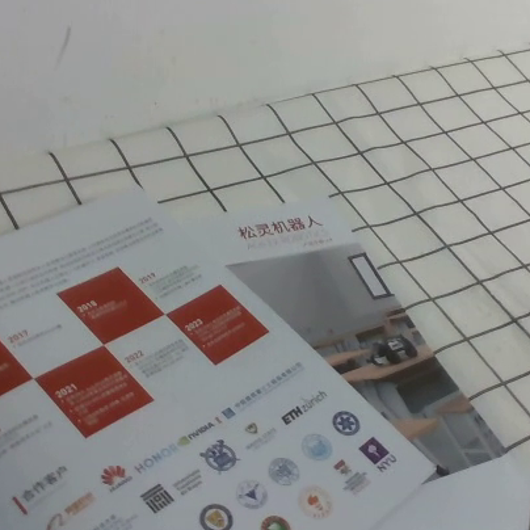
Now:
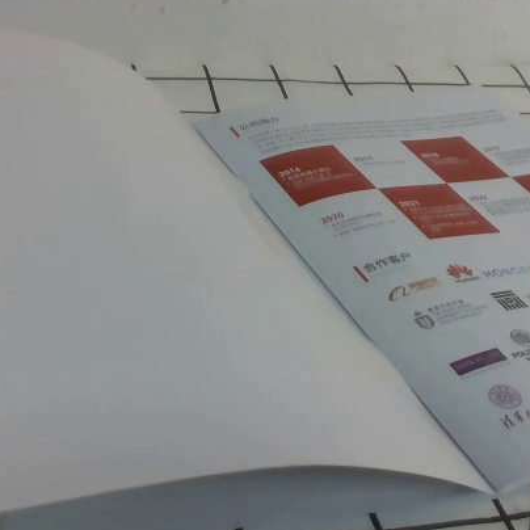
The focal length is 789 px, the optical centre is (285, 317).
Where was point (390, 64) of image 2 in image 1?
[44, 152]
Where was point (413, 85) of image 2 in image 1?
[73, 182]
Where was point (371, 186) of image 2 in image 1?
[28, 377]
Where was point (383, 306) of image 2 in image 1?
out of view
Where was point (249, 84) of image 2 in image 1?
out of view
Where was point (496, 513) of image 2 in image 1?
out of view
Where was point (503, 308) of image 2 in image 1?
[151, 512]
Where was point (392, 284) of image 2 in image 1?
[50, 512]
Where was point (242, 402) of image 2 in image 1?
out of view
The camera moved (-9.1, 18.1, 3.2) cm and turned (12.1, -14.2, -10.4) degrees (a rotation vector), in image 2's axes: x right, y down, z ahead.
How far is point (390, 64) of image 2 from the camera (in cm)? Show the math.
Match in image 1: (44, 152)
Lens distortion: small
Corrected for the turn = (44, 152) rotated by (-12.1, 14.2, 10.4) degrees = (266, 303)
Parallax in y = 303 − 64 = 239 px
Pixels from centre = 303 − 317 = -14 px
Depth = (focal length × move down − pixels from centre × move ahead) ÷ parallax = (789 × 18.1 − (-14) × 3.2) ÷ 239 = (14280.9 − (-44.8)) ÷ 239 = 14325.7 ÷ 239 = 59.9 cm
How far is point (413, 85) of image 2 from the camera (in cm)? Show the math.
Match in image 1: (73, 182)
Lens distortion: small
Corrected for the turn = (73, 182) rotated by (-12.1, 14.2, 10.4) degrees = (286, 335)
Parallax in y = 335 − 85 = 250 px
Pixels from centre = 335 − 317 = 18 px
Depth = (focal length × move down − pixels from centre × move ahead) ÷ parallax = (789 × 18.1 − 18 × 3.2) ÷ 250 = (14280.9 − 57.6) ÷ 250 = 14223.3 ÷ 250 = 56.9 cm
